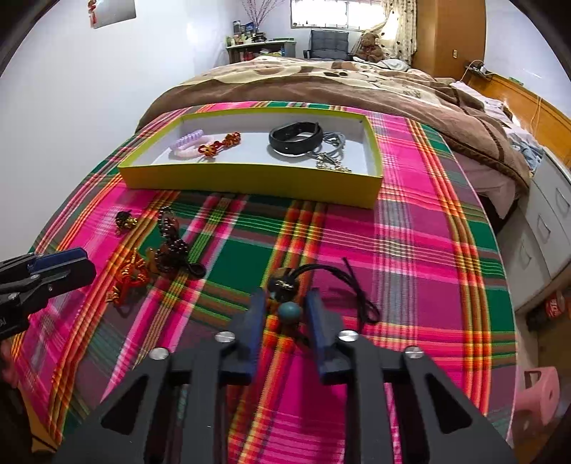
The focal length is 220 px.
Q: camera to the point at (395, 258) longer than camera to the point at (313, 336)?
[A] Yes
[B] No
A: A
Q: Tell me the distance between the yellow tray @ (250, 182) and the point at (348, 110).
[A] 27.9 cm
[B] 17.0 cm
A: A
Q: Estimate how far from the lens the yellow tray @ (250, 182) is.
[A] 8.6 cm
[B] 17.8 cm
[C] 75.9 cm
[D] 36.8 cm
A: B
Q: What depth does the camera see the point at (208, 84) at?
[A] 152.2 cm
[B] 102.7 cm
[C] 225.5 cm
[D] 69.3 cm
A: D
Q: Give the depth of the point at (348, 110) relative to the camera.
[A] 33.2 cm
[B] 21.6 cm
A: A
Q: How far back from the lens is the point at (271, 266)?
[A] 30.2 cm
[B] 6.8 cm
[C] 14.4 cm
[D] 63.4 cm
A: C
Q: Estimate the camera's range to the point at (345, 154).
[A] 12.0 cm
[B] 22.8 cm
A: B
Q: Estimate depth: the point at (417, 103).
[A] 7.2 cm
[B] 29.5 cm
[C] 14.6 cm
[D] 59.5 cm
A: D
